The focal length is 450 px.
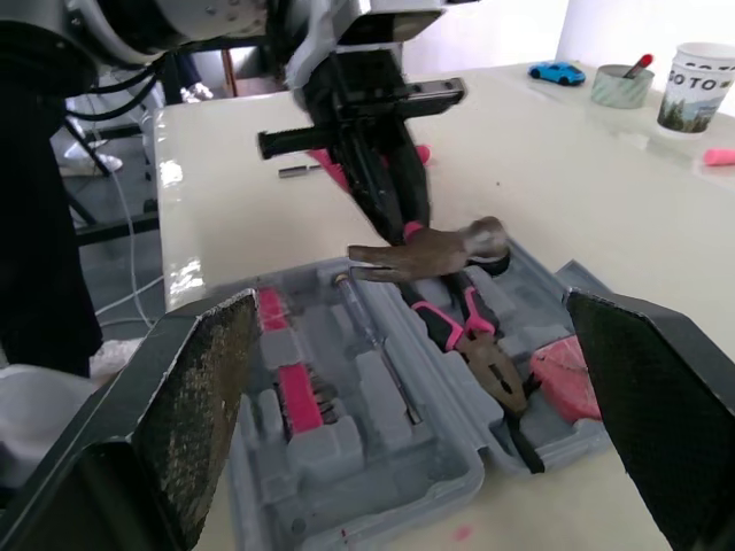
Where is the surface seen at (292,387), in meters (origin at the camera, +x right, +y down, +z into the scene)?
(-0.045, 0.067, 0.263)

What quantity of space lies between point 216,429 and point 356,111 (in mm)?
187

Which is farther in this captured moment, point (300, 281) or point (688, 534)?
point (300, 281)

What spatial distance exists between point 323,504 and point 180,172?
16.66 inches

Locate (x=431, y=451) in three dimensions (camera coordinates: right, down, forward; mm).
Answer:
(33, 95, 239)

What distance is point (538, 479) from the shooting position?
234 mm

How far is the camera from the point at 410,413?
254 mm

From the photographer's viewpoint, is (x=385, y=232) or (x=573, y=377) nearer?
(x=385, y=232)

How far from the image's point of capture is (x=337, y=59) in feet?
0.729

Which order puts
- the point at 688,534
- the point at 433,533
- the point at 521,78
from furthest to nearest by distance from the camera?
the point at 521,78 > the point at 433,533 > the point at 688,534

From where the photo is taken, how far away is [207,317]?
0.075 m

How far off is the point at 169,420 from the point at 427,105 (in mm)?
220

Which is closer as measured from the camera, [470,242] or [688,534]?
[688,534]

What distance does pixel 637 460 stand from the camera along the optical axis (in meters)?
0.075

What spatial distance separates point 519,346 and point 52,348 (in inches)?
36.77

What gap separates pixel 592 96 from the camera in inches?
27.41

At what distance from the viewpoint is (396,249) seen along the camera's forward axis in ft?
0.693

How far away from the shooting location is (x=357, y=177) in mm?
233

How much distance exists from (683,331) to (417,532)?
0.616ft

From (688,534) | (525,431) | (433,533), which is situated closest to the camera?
(688,534)

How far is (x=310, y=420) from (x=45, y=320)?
0.829 meters

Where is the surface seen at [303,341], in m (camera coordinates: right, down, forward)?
(-0.043, 0.045, 0.298)

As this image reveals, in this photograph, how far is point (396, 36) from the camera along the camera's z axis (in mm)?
216
